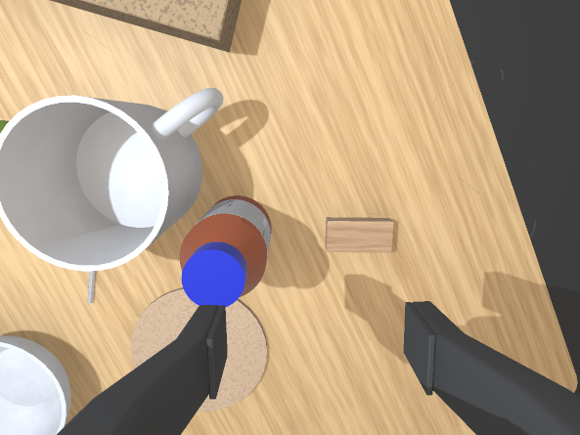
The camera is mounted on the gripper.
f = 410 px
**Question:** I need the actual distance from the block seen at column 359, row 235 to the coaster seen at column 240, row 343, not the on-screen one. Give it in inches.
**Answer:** 4.7

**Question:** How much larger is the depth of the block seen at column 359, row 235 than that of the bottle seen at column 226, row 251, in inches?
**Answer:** 3.4

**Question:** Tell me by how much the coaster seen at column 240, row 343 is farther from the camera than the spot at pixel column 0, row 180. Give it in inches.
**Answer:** 4.0

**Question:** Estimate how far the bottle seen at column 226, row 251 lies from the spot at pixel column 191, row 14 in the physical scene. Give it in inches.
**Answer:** 5.1

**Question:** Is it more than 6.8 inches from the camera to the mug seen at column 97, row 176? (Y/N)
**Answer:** Y

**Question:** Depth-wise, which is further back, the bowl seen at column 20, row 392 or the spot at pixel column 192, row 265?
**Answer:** bowl seen at column 20, row 392

